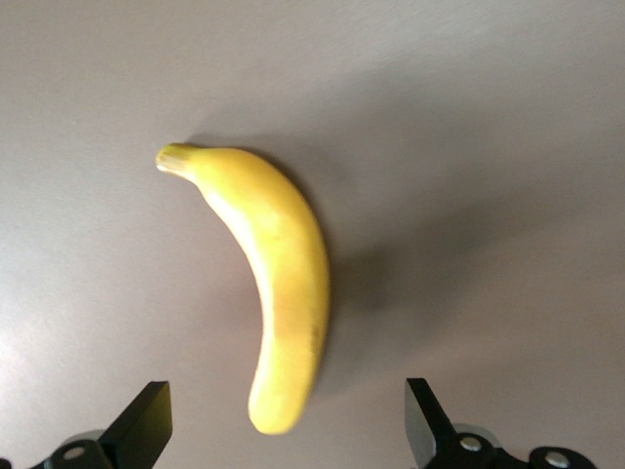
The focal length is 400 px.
Q1. Now determine: the point at x=377, y=420 or the point at x=533, y=156, which is farther from the camera?
A. the point at x=533, y=156
B. the point at x=377, y=420
A1. B. the point at x=377, y=420

Q2. How far away does the point at x=269, y=386 sit from the point where this was shot?
A. 13.4 in
B. 9.2 in
C. 19.6 in
A2. B. 9.2 in

Q3. How much distance separates the camera from the point at x=119, y=22?
A. 5.0 in
B. 8.1 in
A3. B. 8.1 in

Q4. What is the depth value of the point at x=13, y=160?
A. 10.0 in
B. 22.6 in
C. 15.1 in
D. 33.8 in
A4. A. 10.0 in

Q5. Taking 4 in as the threshold, is the point at x=551, y=322 beyond it from the camera?
A. No
B. Yes
A5. B. Yes

Q6. Camera distance of the point at x=294, y=40?
A. 7.4 in
B. 4.0 in
A6. A. 7.4 in

